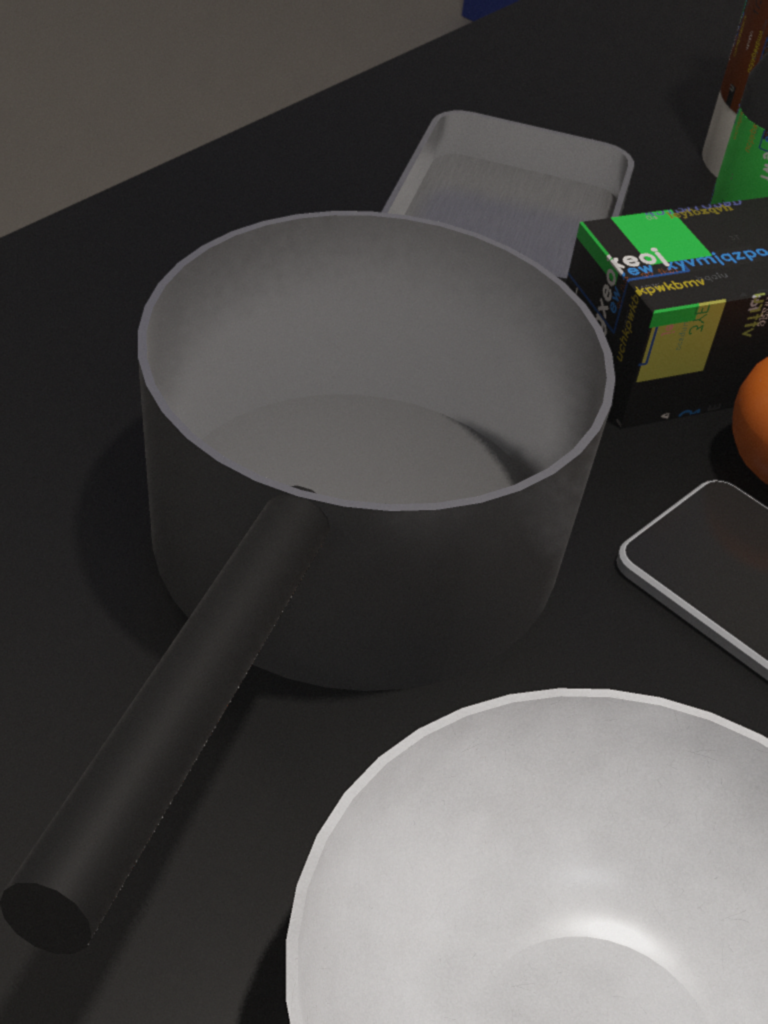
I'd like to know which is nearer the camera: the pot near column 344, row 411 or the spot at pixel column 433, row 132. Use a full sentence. Looking at the pot near column 344, row 411 and the spot at pixel column 433, row 132, what sits nearer the lens is the pot near column 344, row 411.
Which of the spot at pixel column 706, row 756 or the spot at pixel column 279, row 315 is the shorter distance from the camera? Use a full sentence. Of the spot at pixel column 706, row 756 and the spot at pixel column 279, row 315, the shallower in depth is the spot at pixel column 706, row 756.
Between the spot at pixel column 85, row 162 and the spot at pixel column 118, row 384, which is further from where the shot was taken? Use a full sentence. Of the spot at pixel column 118, row 384 and the spot at pixel column 85, row 162, the one sitting further away is the spot at pixel column 85, row 162.
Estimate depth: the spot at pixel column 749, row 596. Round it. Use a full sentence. Looking through the camera, the spot at pixel column 749, row 596 is about 53 centimeters away.
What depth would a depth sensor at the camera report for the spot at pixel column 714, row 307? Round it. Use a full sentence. The spot at pixel column 714, row 307 has a depth from the camera of 58 centimeters.
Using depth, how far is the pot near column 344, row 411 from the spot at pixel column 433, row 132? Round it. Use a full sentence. The pot near column 344, row 411 and the spot at pixel column 433, row 132 are 22 centimeters apart.
